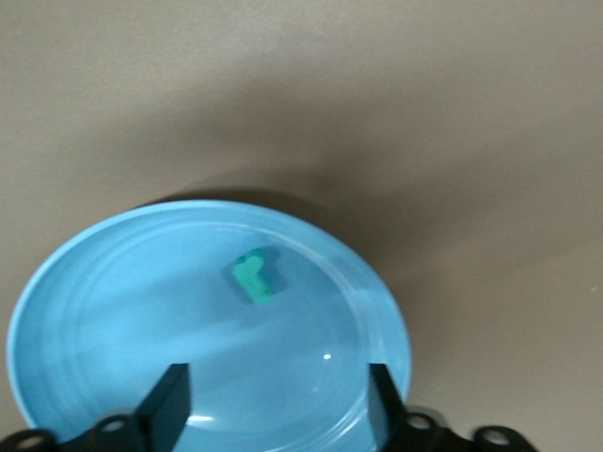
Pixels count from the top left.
Operator: How far back from the lens is the point at (382,157)? Give it in millimeters. A rough figure will do.
Robot: 187 mm.
Operator: Quick one: depth of the point at (442,6)? Give it in millimeters. A rough figure will do.
Robot: 165 mm.
Operator: Please tell me whether the point at (416,281) or the point at (545,409) is farther from the camera.
Robot: The point at (545,409).
Operator: Checking: how far is the point at (502,306) from my camera right now? Give it in millimeters. A rough figure will do.
Robot: 221 mm.
Operator: Tell me the distance from the viewpoint to the point at (28,420). Give it in millimeters. A rough figure will do.
Robot: 194 mm.
Operator: how far is it the point at (442,6) to the point at (28,420)
Give it in millimeters. A rough figure will do.
Robot: 275 mm.
